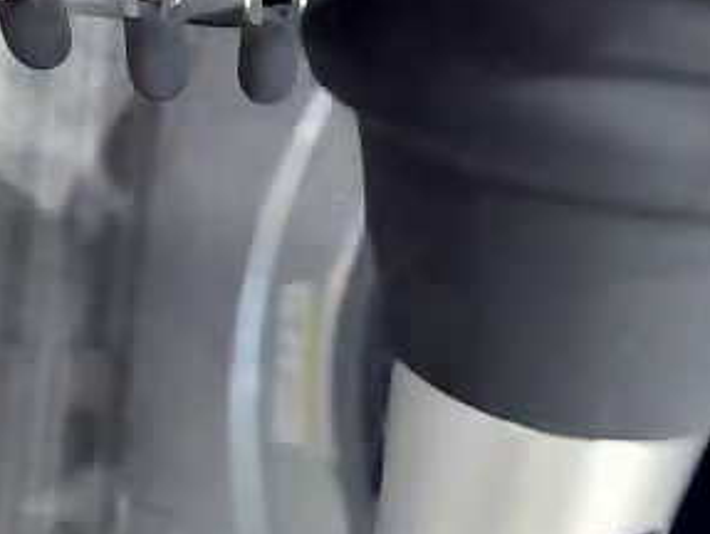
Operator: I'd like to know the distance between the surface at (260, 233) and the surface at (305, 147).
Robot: roughly 70 mm
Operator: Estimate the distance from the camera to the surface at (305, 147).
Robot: roughly 445 mm
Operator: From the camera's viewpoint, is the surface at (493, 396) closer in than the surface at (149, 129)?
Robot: yep
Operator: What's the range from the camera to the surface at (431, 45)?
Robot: roughly 60 mm
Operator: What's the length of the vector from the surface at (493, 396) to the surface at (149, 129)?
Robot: roughly 612 mm
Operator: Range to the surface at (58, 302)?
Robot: roughly 582 mm
